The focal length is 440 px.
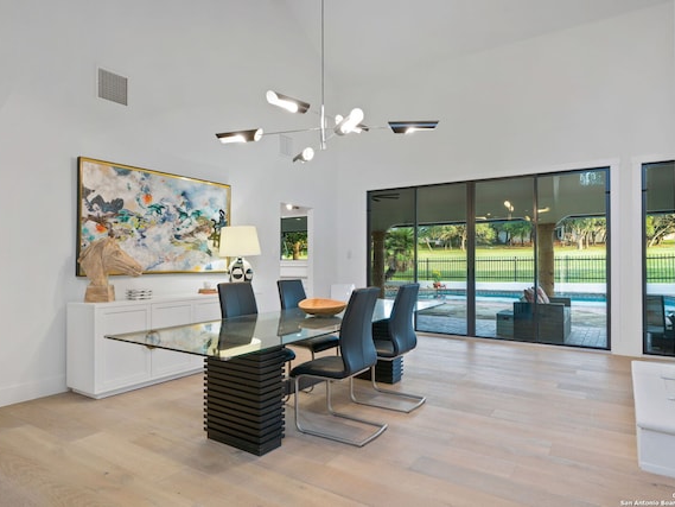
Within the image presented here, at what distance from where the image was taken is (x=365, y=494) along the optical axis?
7.27ft

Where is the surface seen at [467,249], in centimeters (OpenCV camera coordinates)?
(197, -5, 655)

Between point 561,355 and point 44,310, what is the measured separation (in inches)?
222

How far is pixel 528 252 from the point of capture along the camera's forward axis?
6088 millimetres

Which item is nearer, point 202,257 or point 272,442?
point 272,442

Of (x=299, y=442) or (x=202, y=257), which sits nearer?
(x=299, y=442)

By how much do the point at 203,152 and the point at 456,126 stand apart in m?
3.73

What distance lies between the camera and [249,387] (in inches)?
109

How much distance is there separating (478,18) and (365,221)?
3.40 m

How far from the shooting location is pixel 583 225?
18.8 ft

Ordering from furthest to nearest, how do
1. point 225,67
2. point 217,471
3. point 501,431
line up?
point 225,67 > point 501,431 > point 217,471

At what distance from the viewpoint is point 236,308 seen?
3.88 metres

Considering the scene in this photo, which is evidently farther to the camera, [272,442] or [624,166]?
[624,166]

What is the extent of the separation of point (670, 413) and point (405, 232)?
4.97m

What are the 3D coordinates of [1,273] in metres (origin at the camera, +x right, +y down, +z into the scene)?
(-2.77, 0.17, 3.63)

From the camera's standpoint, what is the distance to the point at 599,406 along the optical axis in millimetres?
3513

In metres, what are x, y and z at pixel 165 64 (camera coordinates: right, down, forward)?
(-1.90, -2.09, 4.85)

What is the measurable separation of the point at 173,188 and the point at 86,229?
3.56 feet

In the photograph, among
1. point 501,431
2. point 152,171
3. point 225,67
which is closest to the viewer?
point 501,431

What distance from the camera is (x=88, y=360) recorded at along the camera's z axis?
379 centimetres

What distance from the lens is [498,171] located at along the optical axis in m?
6.26

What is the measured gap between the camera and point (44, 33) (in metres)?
3.88

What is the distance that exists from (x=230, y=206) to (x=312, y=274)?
202 cm
